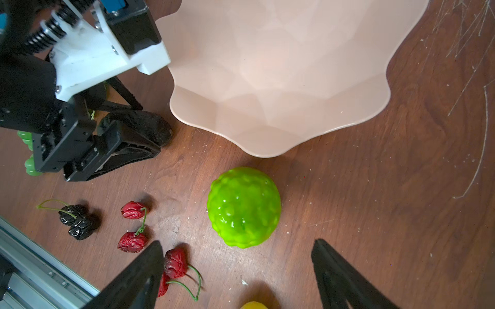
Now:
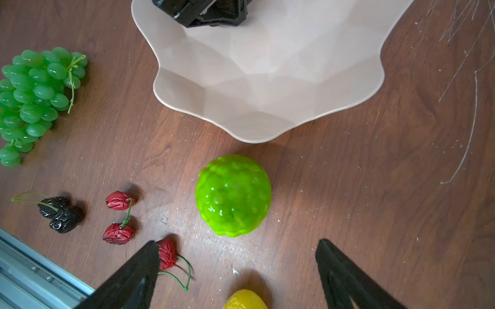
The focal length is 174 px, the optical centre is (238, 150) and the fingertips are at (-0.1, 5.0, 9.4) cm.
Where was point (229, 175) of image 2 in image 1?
[240, 187]
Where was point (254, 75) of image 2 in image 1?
[263, 90]
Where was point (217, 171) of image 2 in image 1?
[229, 184]
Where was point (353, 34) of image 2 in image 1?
[359, 52]
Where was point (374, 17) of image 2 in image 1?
[379, 37]
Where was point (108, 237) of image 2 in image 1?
[123, 246]
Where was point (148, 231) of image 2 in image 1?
[160, 240]
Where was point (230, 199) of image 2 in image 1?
[241, 211]
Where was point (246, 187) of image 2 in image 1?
[257, 199]
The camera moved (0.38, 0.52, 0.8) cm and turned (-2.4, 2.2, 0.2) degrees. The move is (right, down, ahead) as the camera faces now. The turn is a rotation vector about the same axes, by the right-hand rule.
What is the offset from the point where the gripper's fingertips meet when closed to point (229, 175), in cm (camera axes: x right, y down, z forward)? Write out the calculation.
Match in image 1: (240, 187)
Lens distortion: small
Without the rotation = (240, 187) rotated by (2.4, -2.2, -0.2) degrees = (233, 179)
Disparity in x = 233 − 229 = 4 px, too small to triangulate
Depth by eye ≈ 15.0 cm
Right of the camera ≈ -0.7 cm
Down from the camera ≈ 2.0 cm
Offset = (right, down, depth) − fingertips = (-0.7, 2.0, 15.0) − (-0.1, 5.0, 9.4) = (-0.6, -3.0, 5.6) cm
Between the fingers? no
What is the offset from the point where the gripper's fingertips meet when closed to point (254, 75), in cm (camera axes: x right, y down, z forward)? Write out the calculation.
Match in image 1: (263, 90)
Lens distortion: small
Without the rotation = (263, 90) rotated by (2.4, -2.2, -0.2) degrees = (256, 82)
Disparity in y = 82 − 75 = 7 px, too small to triangulate
Depth by eye ≈ 21.4 cm
Right of the camera ≈ 2.0 cm
Down from the camera ≈ -8.8 cm
Offset = (right, down, depth) − fingertips = (2.0, -8.8, 21.4) − (-0.1, 5.0, 9.4) = (2.1, -13.8, 12.0) cm
Between the fingers? no
